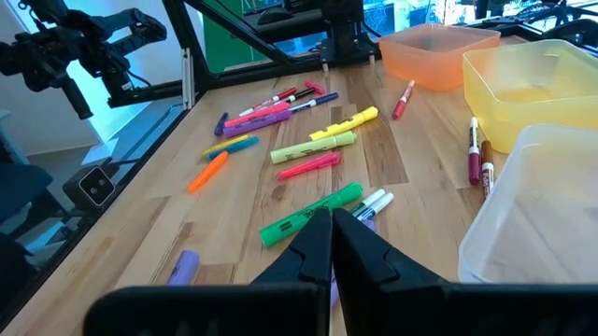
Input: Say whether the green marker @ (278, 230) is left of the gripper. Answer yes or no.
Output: Yes
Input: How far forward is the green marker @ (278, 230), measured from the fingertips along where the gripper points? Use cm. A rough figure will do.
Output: 16 cm
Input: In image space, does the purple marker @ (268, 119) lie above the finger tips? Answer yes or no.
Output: Yes
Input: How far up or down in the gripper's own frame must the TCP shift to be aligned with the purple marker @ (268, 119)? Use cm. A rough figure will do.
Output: Down 5 cm
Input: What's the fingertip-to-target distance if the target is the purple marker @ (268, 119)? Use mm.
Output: 433 mm
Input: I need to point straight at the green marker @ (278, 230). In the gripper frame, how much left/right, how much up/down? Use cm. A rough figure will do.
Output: Left 4 cm; down 11 cm
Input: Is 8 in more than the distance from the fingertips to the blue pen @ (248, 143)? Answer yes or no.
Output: No
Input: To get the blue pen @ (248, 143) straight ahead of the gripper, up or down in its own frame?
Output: Down
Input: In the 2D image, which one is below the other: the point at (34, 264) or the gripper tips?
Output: The point at (34, 264)
